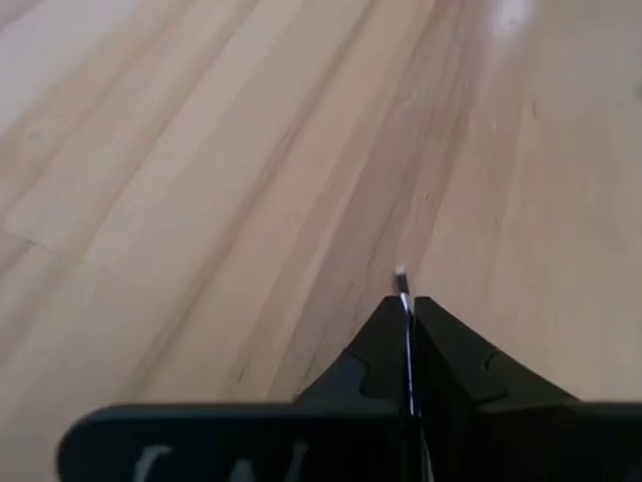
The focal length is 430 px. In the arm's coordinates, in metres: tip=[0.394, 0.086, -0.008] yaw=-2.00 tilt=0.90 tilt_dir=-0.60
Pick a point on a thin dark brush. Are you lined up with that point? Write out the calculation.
Thin dark brush: at (403, 284)
Spot straight below the gripper: (409, 320)
Gap right in the image: about -0.002 m
Gap up in the image: about 0.009 m
Image right, in the arm's axes = (cos(yaw), sin(yaw)) = (cos(-2.00), sin(-2.00)) = (-0.416, -0.909)
Image up, in the arm's axes = (-sin(yaw), cos(yaw)) = (0.909, -0.416)
Move = gap right * image right + gap up * image up = -0.002 * (-0.416, -0.909) + 0.009 * (0.909, -0.416) = (0.009, -0.002) m
Target = tip + move = (0.394, 0.086) + (0.009, -0.002) = (0.403, 0.084) m
Length of the move = sqrt(0.009^2 + (-0.002)^2) = 0.009 m
Lined up (within 0.02 m)? 0.009 < 0.02, so yes
